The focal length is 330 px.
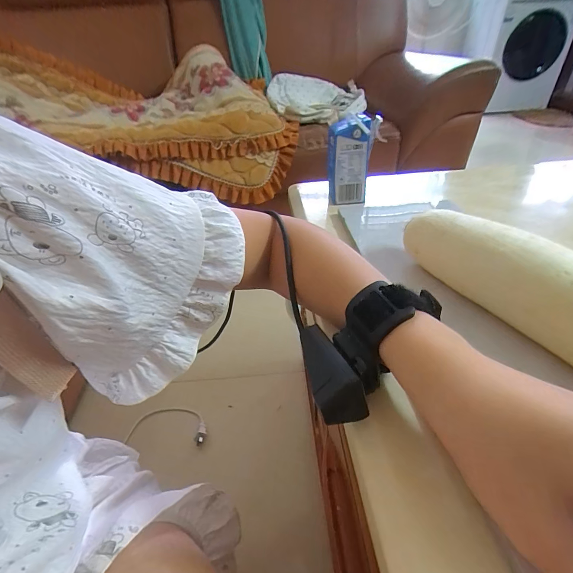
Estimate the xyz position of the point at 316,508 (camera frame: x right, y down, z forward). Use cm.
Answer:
(5.2, 39.3, 58.1)

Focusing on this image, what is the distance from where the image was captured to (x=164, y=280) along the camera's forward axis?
0.24 m

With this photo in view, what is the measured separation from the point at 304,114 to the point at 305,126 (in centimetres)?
3.5

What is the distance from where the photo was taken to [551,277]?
213mm

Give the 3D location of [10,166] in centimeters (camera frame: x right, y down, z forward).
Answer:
(-13.0, -5.7, 15.5)

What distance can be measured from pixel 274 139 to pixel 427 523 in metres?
1.05

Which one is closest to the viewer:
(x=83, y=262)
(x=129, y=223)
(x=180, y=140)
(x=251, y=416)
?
(x=83, y=262)

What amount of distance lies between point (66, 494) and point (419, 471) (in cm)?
25.9

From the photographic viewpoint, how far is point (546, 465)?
12.6 cm

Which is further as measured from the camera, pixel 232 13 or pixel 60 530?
pixel 232 13

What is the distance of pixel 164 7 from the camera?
4.197 feet

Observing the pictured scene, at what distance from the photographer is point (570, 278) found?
0.21 meters

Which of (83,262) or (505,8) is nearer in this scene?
(83,262)

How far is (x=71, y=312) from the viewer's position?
0.591 feet

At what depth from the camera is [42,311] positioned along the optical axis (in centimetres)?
17.4

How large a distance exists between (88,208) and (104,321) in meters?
0.07

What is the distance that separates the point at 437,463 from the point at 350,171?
362mm

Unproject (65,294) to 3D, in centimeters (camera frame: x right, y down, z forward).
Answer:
(-12.0, 0.5, 17.8)

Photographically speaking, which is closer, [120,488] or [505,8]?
[120,488]

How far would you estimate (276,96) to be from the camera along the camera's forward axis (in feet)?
4.15

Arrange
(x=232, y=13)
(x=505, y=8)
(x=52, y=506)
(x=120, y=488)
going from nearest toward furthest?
(x=52, y=506) < (x=120, y=488) < (x=232, y=13) < (x=505, y=8)

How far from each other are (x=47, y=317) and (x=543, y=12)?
281.0 centimetres

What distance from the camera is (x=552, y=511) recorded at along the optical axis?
0.12 meters
